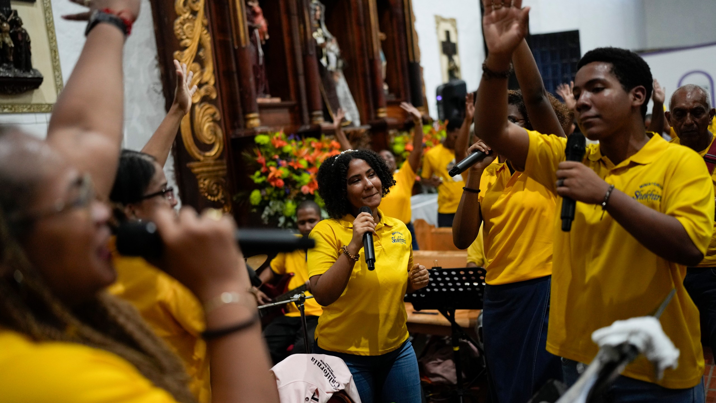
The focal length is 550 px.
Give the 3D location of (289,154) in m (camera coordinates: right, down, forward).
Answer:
(-0.67, -0.46, 5.41)

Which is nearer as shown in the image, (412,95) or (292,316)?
(292,316)

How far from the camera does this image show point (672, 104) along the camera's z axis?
3.62m

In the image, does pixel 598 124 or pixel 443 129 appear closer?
pixel 598 124

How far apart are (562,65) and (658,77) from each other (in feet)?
6.08

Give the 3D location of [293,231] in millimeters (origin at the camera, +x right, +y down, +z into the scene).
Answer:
(-129, 60, 1109)

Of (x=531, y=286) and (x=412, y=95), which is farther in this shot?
(x=412, y=95)

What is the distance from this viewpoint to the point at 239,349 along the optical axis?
0.99m

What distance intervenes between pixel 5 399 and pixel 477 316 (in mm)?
3395

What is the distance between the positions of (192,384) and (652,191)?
1301 mm

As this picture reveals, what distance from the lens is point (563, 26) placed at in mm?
13672

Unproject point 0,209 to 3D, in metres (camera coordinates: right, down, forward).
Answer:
(-0.52, 0.01, 0.80)

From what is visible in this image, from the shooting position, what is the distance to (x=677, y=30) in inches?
668

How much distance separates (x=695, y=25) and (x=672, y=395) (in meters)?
18.6

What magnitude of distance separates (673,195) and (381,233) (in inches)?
52.9

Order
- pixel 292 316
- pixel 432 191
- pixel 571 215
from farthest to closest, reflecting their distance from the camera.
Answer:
pixel 432 191 > pixel 292 316 > pixel 571 215

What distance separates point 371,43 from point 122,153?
661 cm

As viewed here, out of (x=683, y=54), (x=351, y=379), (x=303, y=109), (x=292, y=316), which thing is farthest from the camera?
(x=683, y=54)

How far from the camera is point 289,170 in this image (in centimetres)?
530

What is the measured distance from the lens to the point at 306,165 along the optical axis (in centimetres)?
526

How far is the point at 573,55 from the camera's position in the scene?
11547 mm

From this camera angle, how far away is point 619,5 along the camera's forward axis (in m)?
15.6

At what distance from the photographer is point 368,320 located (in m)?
2.42
